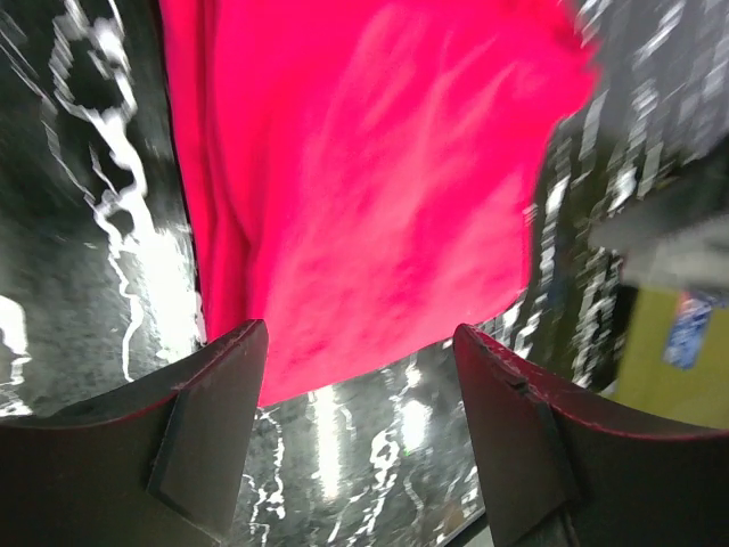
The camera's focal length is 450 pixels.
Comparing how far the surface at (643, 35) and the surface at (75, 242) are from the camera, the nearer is the surface at (75, 242).
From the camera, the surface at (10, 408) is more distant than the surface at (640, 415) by 0.099 metres.
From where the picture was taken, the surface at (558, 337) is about 0.471 metres away.
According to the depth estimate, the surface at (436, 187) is 0.249 metres from the camera.
